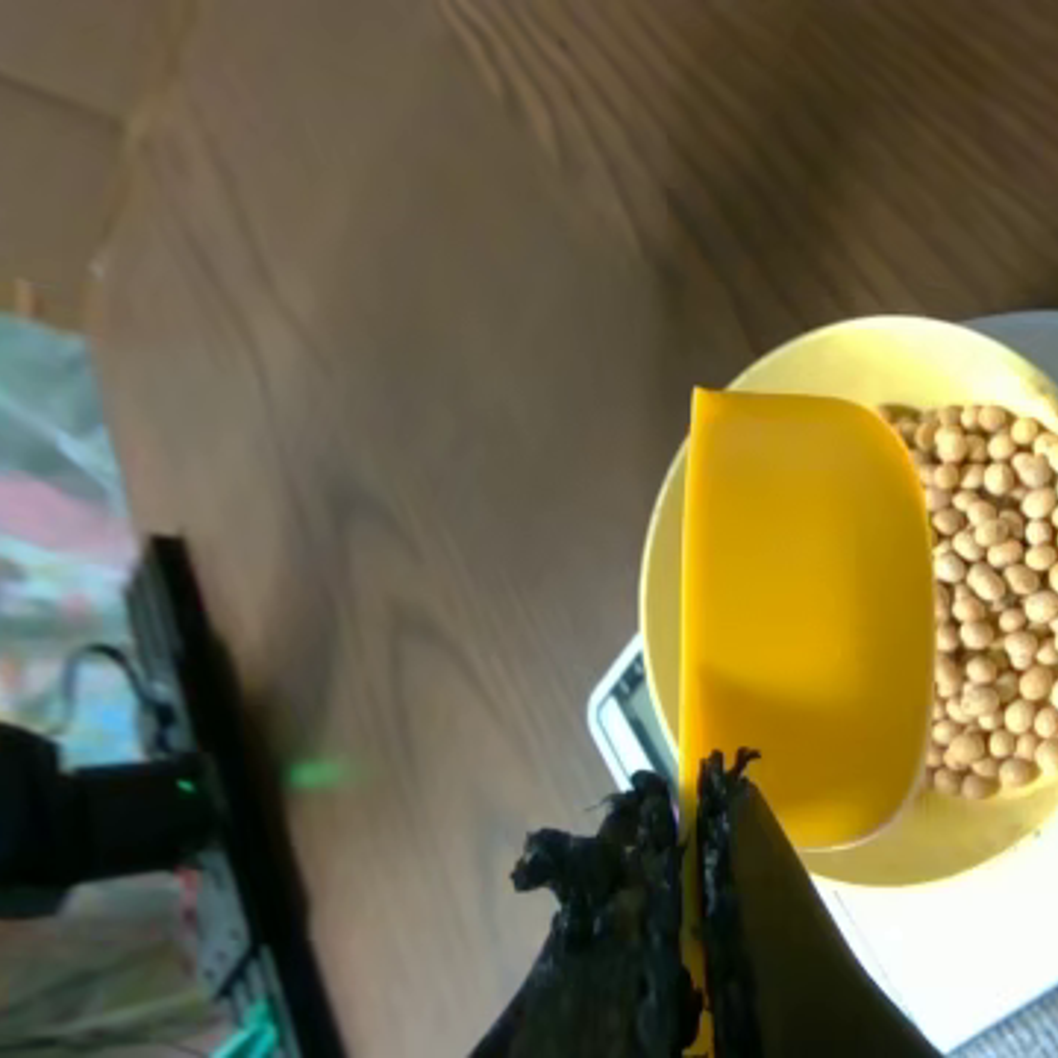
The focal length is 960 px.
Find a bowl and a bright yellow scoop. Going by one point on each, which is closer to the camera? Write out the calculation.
Bowl: pixel (880, 362), depth ≈ 21.4 cm
Bright yellow scoop: pixel (806, 589), depth ≈ 11.6 cm
Comparison: 11.6 < 21.4
Closer: bright yellow scoop
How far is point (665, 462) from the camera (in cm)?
35.3
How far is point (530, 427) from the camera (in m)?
0.409
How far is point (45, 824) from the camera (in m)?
0.462
